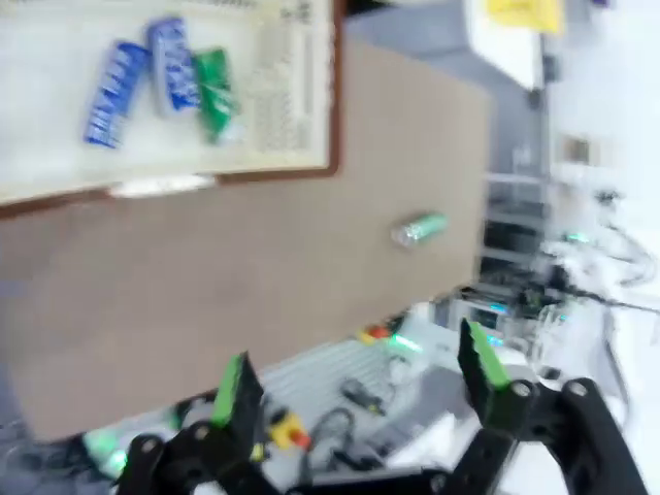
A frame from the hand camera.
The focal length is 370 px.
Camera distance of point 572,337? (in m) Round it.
Approximately 2.81 metres
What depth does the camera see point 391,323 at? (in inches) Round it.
Approximately 42 inches
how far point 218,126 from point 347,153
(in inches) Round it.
Approximately 11 inches
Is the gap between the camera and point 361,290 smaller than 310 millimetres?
No
